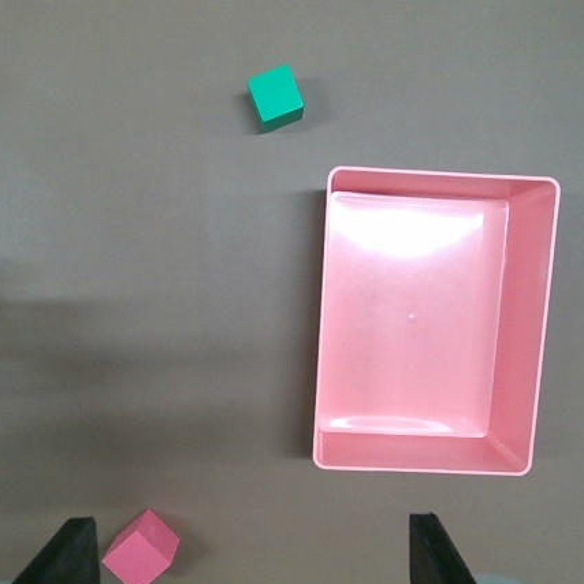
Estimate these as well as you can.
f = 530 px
[INFO] estimated width of the green cube at (274, 97): 52 mm.
[INFO] estimated depth of the red cube at (140, 553): 624 mm.
[INFO] line length the green cube at (274, 97) to the red cube at (140, 553): 544 mm.
[INFO] depth to the green cube at (274, 97): 575 mm.
